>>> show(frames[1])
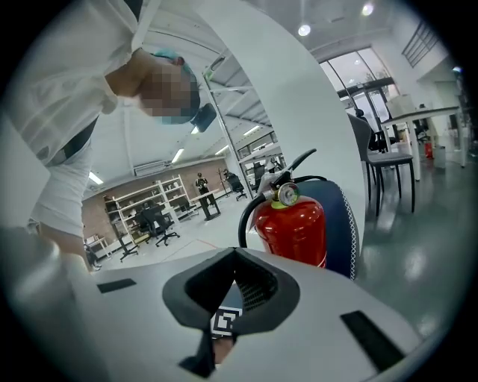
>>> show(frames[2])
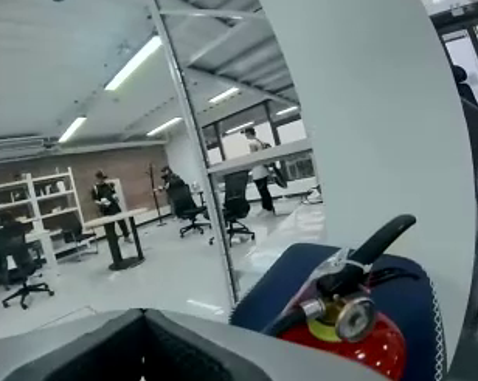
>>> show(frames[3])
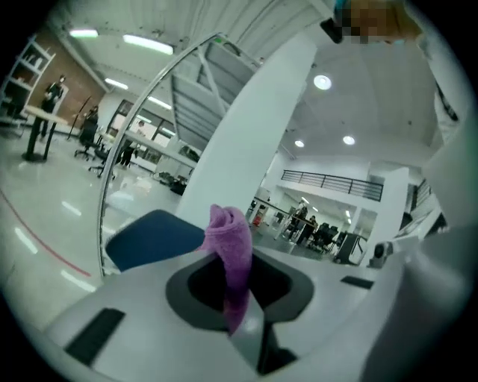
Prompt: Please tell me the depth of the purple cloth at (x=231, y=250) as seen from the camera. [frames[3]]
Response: approximately 0.08 metres

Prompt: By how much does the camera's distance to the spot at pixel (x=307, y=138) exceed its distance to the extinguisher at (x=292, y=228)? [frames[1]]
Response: approximately 0.16 metres

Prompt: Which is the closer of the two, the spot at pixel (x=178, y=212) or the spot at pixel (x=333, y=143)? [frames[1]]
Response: the spot at pixel (x=333, y=143)

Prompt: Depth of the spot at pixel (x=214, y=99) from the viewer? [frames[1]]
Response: approximately 0.77 metres

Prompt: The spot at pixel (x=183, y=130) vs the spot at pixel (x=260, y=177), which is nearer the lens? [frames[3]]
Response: the spot at pixel (x=260, y=177)

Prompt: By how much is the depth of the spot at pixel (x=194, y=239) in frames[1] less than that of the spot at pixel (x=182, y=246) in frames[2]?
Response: 1.22 metres

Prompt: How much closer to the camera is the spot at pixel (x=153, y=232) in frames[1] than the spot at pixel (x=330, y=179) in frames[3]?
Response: 2.44 metres

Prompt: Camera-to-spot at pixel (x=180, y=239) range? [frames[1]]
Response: approximately 2.54 metres

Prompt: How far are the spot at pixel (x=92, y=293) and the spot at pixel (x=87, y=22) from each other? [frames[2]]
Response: approximately 3.08 metres

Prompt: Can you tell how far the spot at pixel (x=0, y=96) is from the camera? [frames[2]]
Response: approximately 1.98 metres

